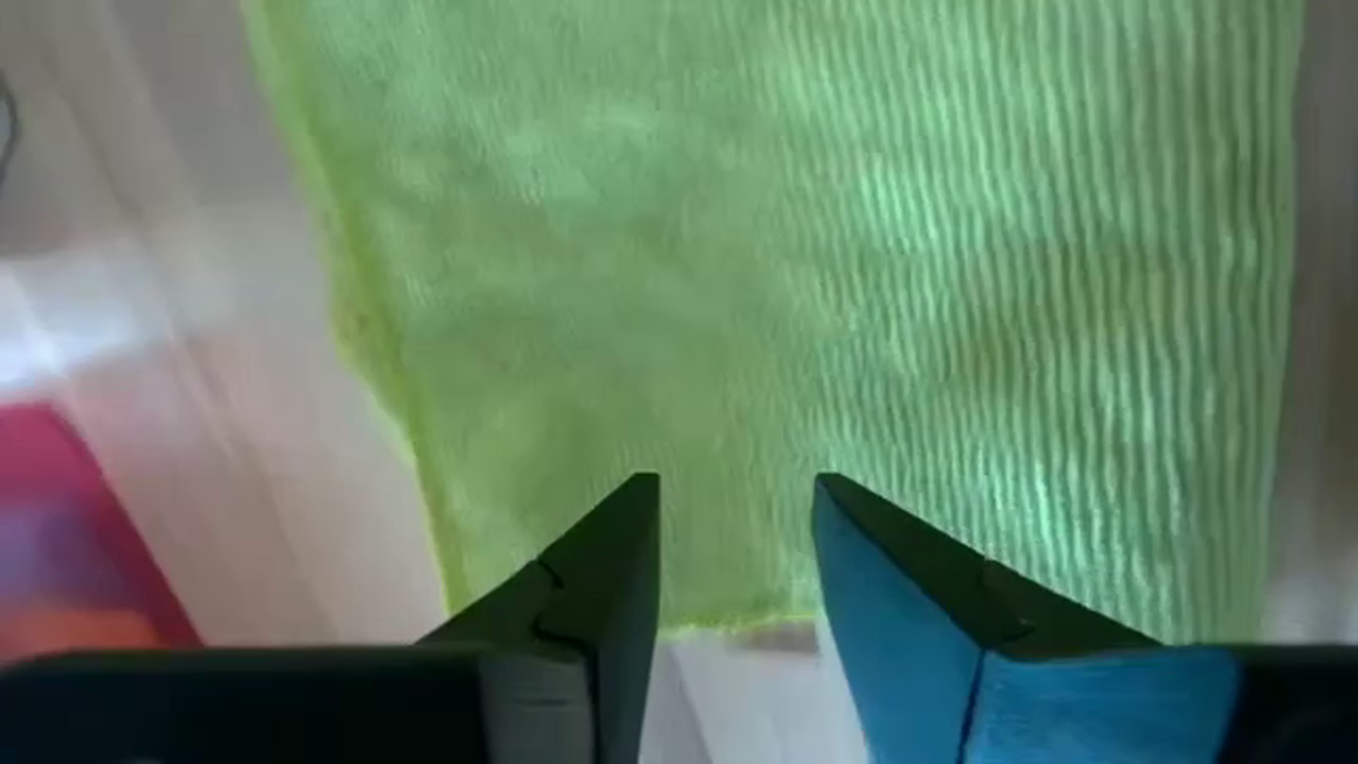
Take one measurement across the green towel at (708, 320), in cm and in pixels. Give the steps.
Actual size ≈ 17.4 cm
Edges: (334, 320), (1284, 320)
Size in pixels = 1284 - 334 = 950 px
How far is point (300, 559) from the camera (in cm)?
20.2
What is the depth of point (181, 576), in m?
0.23
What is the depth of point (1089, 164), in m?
0.09
